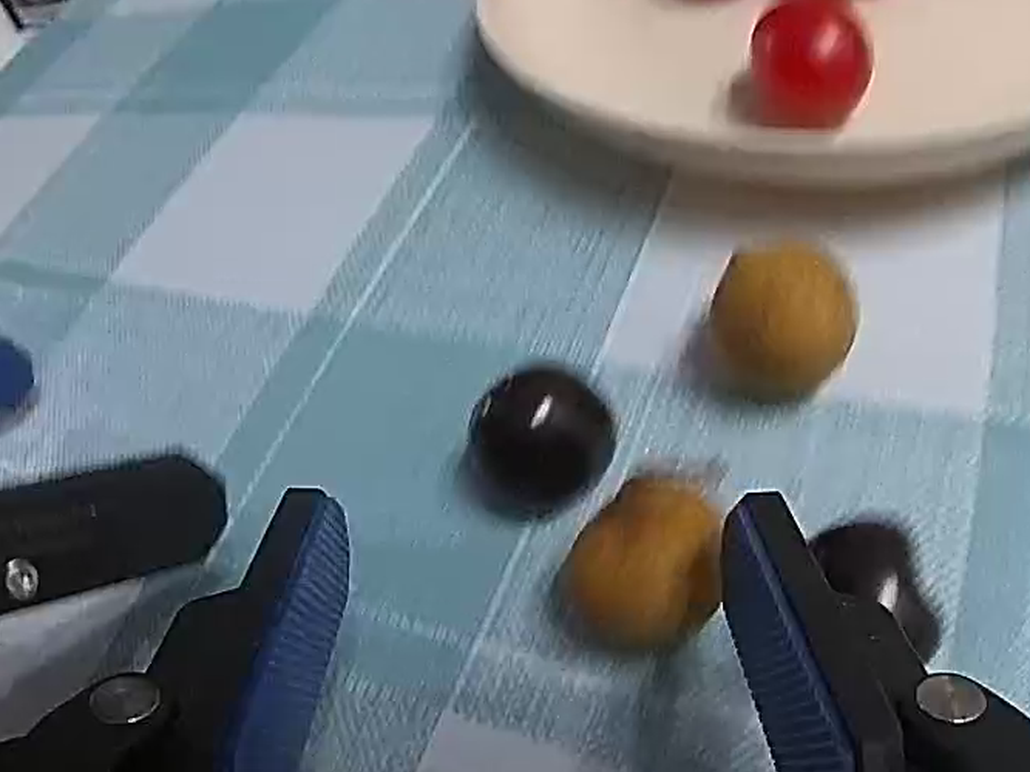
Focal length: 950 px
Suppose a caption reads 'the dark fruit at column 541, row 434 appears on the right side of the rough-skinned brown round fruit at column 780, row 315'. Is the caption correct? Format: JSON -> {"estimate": "no"}
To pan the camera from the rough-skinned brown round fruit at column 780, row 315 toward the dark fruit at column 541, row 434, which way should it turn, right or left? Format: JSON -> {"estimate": "left"}
